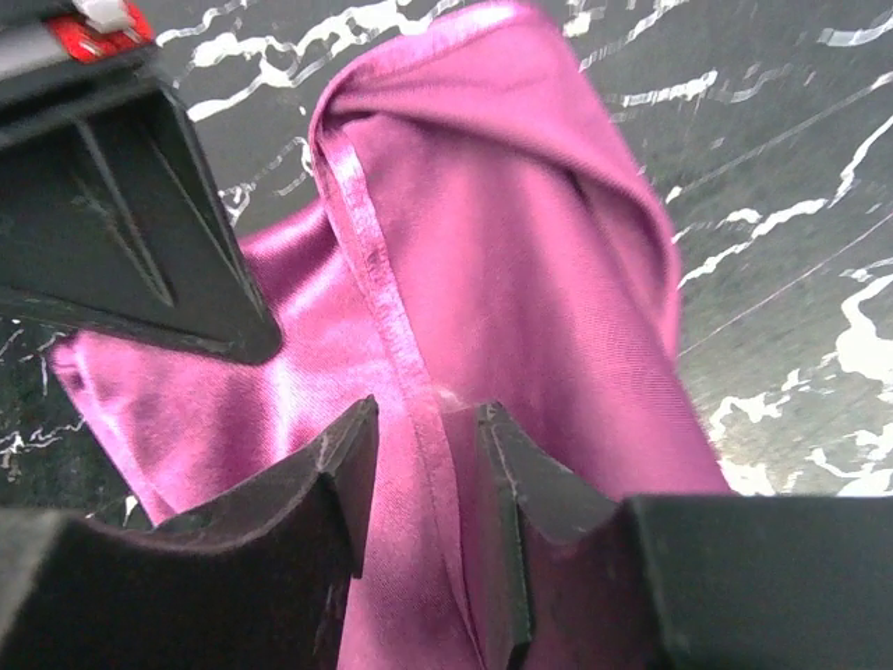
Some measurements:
| forward end effector travel left to the purple cloth located at (470, 275) (centimetres) | 4.2 |
| the purple cloth located at (470, 275) left-right relation to gripper | right |
